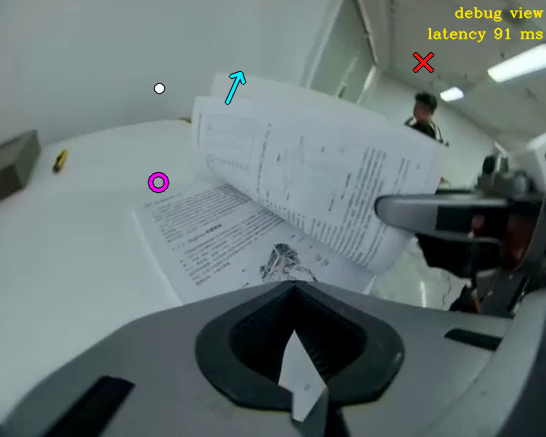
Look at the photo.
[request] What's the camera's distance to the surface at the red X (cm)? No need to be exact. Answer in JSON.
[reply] {"answer_cm": 179}
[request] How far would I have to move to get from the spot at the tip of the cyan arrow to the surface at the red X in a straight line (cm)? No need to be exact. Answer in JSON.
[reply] {"answer_cm": 404}
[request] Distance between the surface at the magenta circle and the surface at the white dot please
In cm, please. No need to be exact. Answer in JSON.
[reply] {"answer_cm": 51}
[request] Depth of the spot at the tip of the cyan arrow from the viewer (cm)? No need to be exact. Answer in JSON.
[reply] {"answer_cm": 65}
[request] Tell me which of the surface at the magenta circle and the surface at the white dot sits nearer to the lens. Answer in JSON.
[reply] {"answer": "surface at the magenta circle"}
